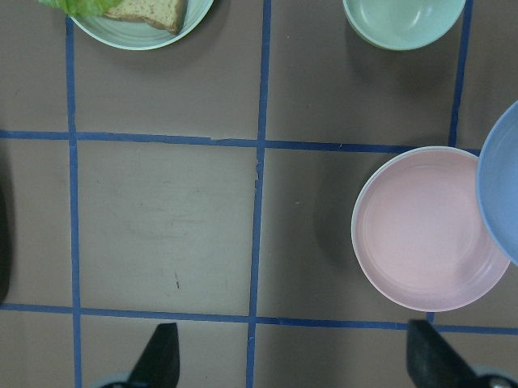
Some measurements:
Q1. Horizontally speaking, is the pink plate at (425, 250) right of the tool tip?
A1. yes

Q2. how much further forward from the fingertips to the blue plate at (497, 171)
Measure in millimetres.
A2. 261 millimetres

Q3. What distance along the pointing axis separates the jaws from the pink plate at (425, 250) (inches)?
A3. 12.9 inches

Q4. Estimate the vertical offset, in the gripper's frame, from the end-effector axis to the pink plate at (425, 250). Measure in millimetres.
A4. 51 millimetres down

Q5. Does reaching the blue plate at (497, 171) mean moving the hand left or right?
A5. right

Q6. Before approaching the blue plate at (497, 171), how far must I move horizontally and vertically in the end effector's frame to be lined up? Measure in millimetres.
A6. 245 millimetres right; 55 millimetres up

